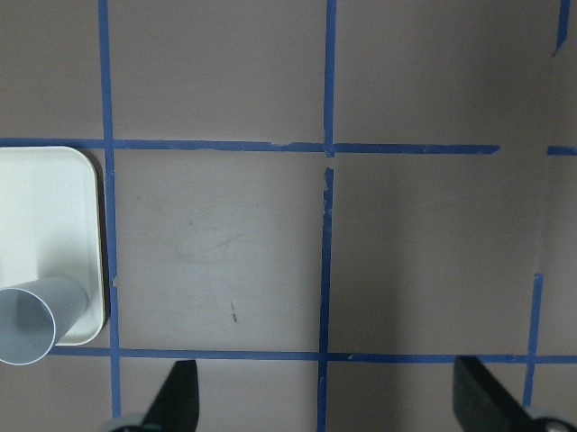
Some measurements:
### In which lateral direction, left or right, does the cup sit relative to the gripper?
Left

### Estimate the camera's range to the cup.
17.9 inches

